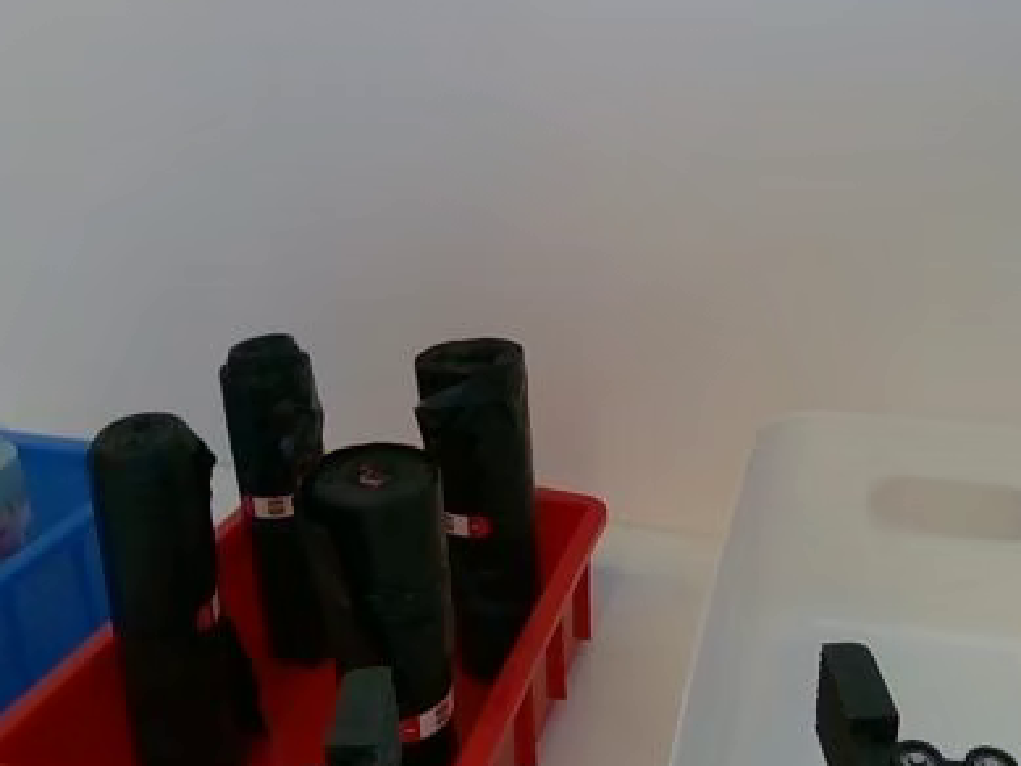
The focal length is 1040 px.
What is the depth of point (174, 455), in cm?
36.3
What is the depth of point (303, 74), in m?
0.58
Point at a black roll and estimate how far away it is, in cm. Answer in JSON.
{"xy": [195, 712], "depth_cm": 39.7}
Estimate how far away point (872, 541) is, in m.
0.50
